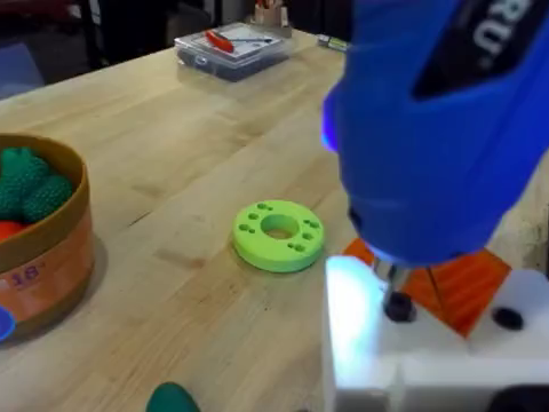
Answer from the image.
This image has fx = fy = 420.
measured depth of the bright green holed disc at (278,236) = 42 centimetres
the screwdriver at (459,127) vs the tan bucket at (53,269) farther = the tan bucket
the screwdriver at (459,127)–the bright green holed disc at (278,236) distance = 33 centimetres
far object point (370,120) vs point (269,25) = point (269,25)
